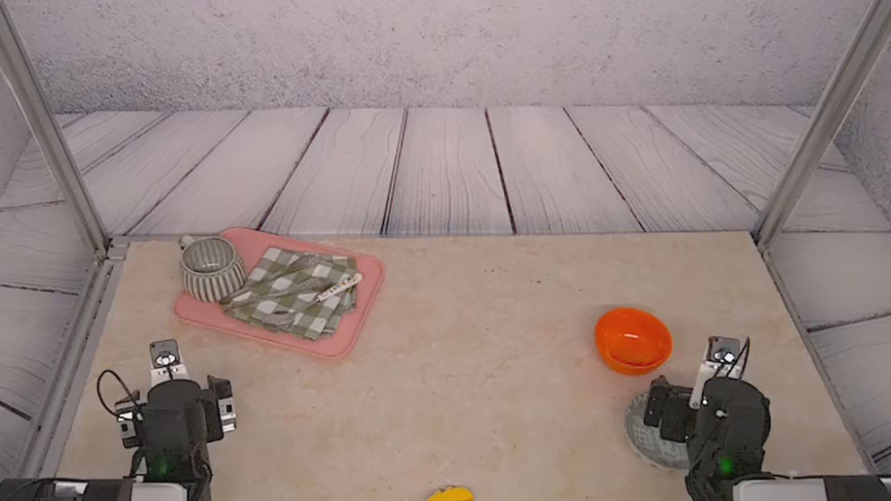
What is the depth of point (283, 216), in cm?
124.1
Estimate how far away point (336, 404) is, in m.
1.024
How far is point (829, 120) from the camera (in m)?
1.058
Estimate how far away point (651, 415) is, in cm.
91.0
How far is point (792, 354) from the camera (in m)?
1.080
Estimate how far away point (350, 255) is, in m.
1.207
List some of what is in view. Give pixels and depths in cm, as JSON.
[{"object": "white clip on cloth", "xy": [349, 280], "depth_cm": 114.4}, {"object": "pink tray", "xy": [316, 298], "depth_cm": 112.9}, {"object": "green checked cloth", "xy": [310, 295], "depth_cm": 113.4}, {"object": "orange plastic bowl", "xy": [634, 342], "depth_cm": 105.8}, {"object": "grey ribbed cup", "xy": [214, 272], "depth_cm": 109.1}]
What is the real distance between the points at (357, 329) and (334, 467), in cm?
22.5
